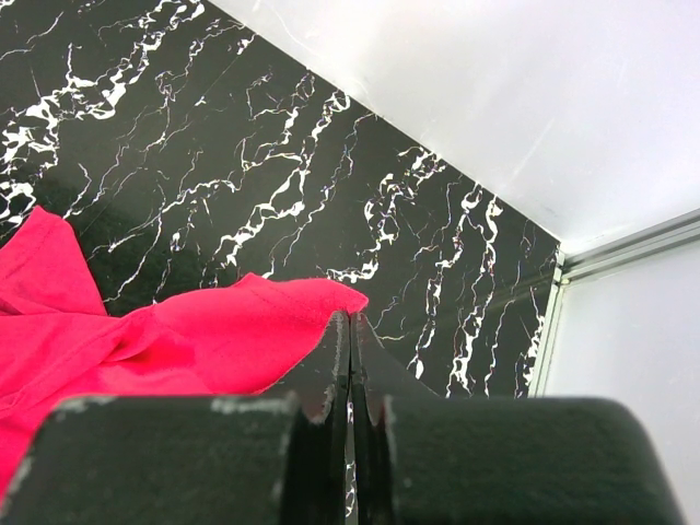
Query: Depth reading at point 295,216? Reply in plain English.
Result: The depth is 48 centimetres.
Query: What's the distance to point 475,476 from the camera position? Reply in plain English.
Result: 3 centimetres.
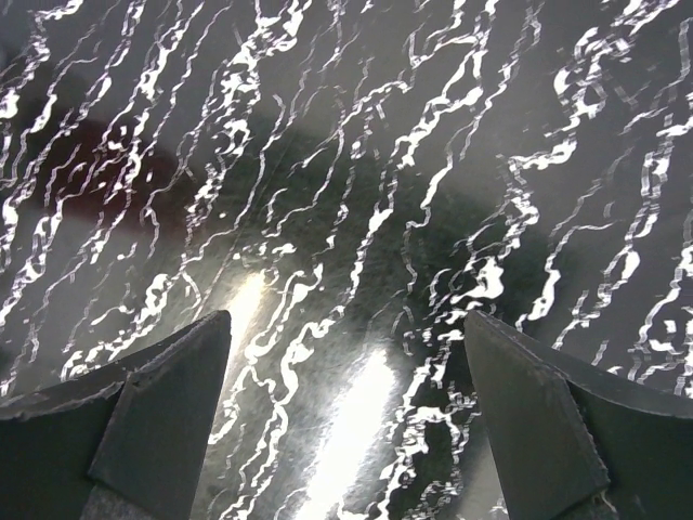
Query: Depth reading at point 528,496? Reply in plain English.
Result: The depth is 10 centimetres.
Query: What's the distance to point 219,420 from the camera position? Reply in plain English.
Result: 43 centimetres.
